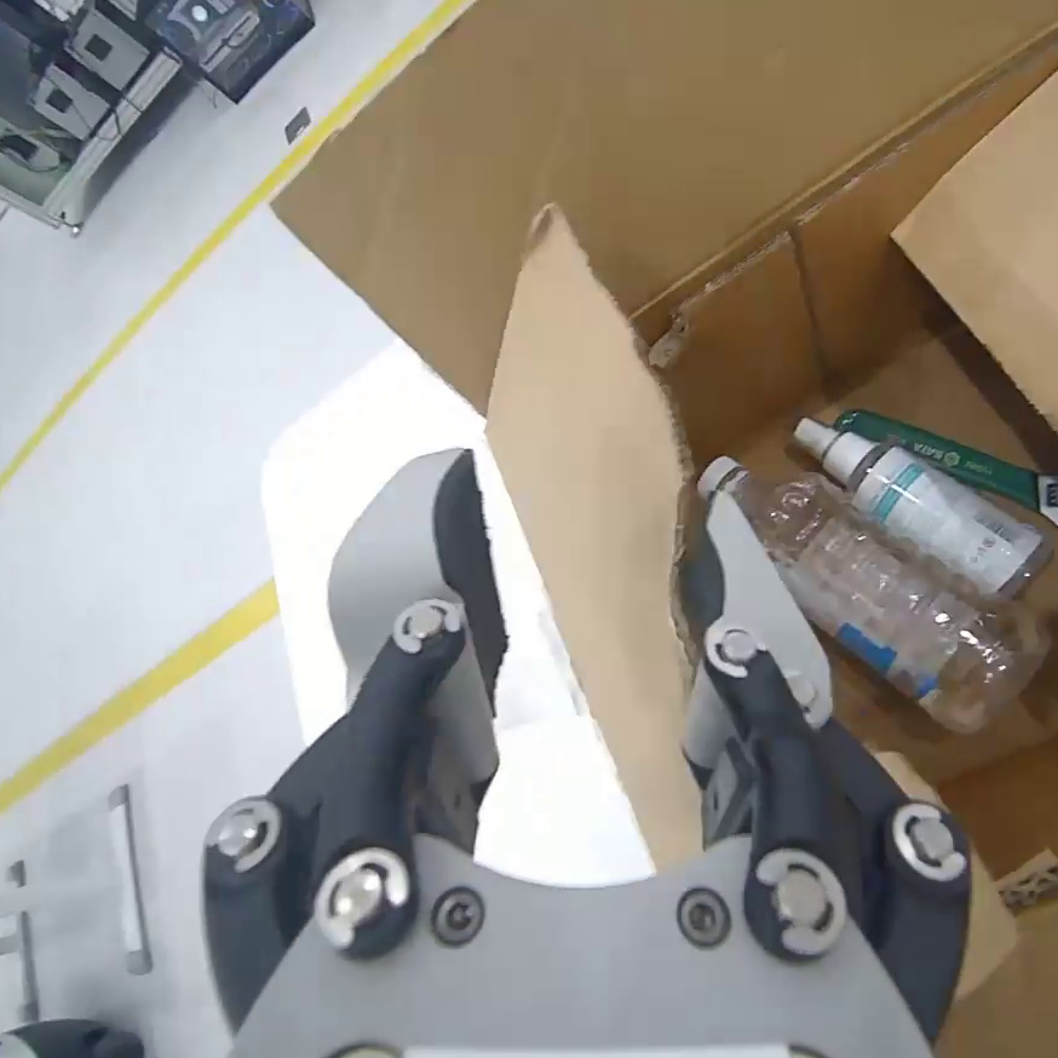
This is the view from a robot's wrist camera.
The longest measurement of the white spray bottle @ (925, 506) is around 13.4 cm.
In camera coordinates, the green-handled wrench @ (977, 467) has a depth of 29.7 cm.
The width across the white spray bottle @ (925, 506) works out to 3.9 cm.
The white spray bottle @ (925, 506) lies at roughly 26.7 cm from the camera.
